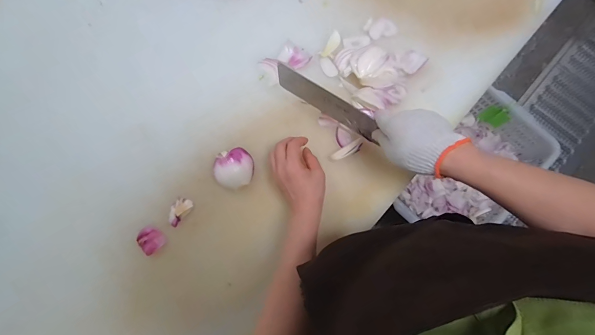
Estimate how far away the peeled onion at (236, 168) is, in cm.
52.7
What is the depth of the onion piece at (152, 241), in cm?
53.0
